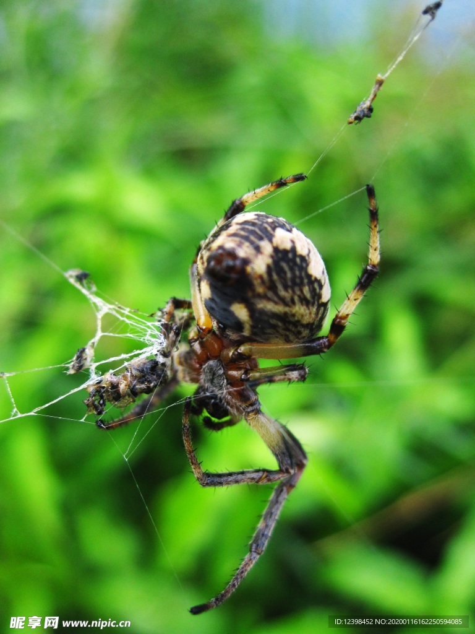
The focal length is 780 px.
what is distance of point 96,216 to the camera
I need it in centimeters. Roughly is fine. 8
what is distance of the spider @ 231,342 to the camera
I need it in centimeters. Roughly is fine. 6
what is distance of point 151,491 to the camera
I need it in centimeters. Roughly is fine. 8
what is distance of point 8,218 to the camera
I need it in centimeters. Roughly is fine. 8
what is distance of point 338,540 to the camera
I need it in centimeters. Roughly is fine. 8
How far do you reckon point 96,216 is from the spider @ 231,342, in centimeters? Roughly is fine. 3
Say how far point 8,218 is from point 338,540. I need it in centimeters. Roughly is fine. 5
